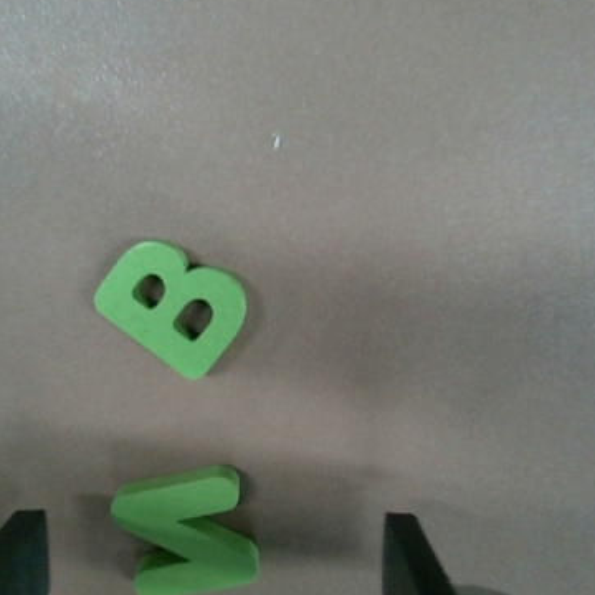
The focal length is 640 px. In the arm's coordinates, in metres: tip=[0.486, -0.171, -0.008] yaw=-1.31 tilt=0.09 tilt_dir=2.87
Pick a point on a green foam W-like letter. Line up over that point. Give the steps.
Green foam W-like letter: pixel (204, 557)
Where the gripper would land: (214, 555)
Offset right in the image ≈ -0.001 m
Offset up in the image ≈ 0.002 m
Image right, in the arm's axes = (cos(yaw), sin(yaw)) = (cos(-1.31), sin(-1.31)) = (0.258, -0.966)
Image up, in the arm's axes = (-sin(yaw), cos(yaw)) = (0.966, 0.258)
Move = offset right × image right + offset up × image up = -0.001 × (0.258, -0.966) + 0.002 × (0.966, 0.258) = (0.002, 0.001) m
Target = tip + move = (0.486, -0.171) + (0.002, 0.001) = (0.488, -0.170) m
Distance to move = √(0.002² + 0.001²) = 0.002 m
Lined up before the move (within 0.02 m)? 0.002 < 0.02, so yes
